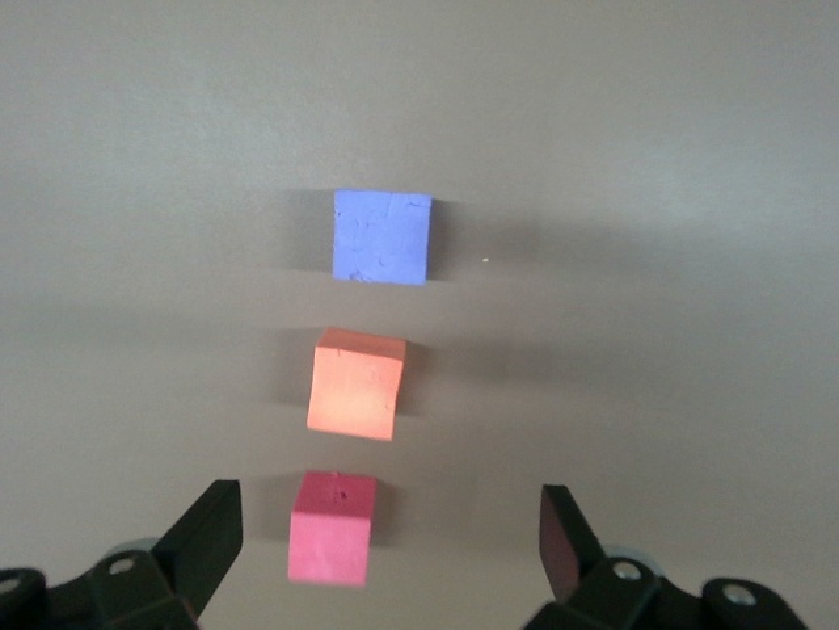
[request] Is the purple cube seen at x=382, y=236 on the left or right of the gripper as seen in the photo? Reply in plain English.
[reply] To center on the purple cube seen at x=382, y=236, the arm must translate left.
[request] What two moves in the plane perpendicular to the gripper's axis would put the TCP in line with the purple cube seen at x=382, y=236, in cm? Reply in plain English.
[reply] The sideways and vertical offset from the gripper's axis to the purple cube seen at x=382, y=236 is 1.7 centimetres to the left and 10.2 centimetres up.
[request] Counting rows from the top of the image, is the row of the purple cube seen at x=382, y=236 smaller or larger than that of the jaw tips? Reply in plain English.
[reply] The row number is smaller for the purple cube seen at x=382, y=236.
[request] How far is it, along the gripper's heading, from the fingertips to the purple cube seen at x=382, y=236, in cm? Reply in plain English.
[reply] Along the tool axis, the purple cube seen at x=382, y=236 sits beyond the tool tip by 17.9 centimetres.
